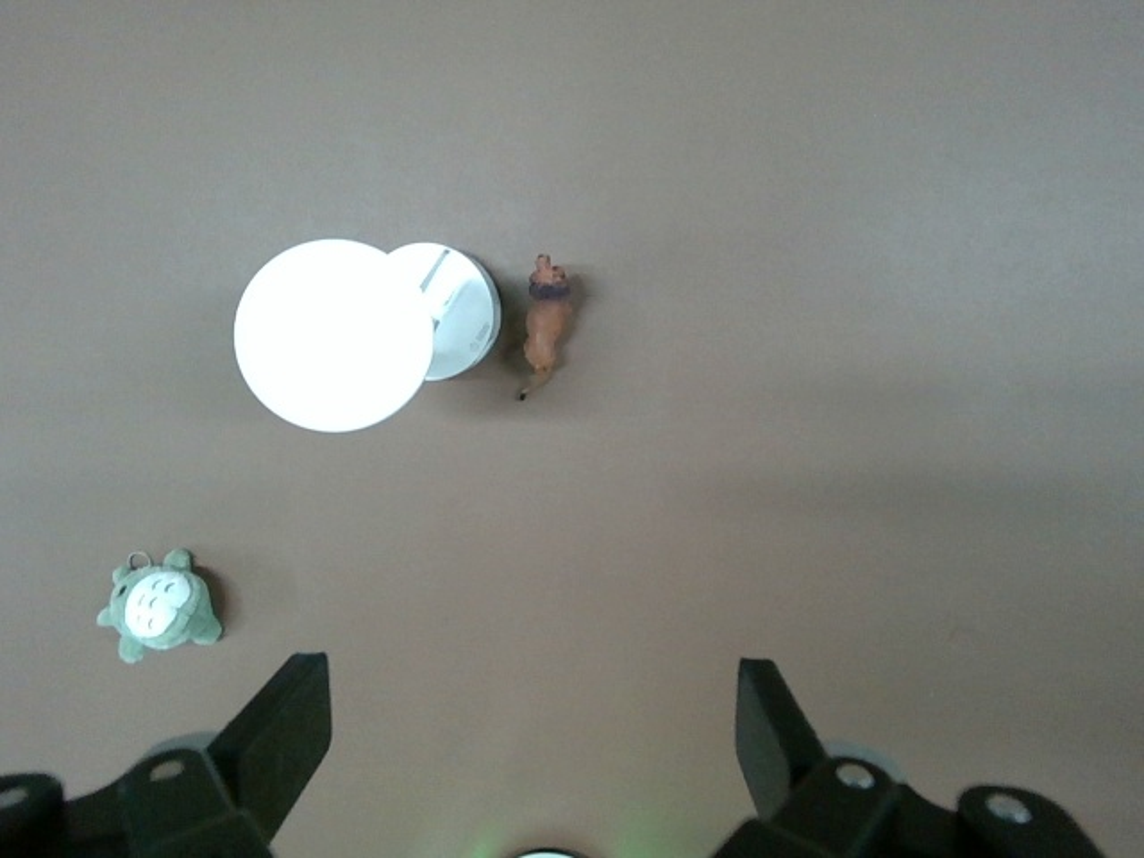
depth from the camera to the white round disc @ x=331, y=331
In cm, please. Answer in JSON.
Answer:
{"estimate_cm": 42}
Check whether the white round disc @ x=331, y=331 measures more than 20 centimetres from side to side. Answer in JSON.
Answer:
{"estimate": false}
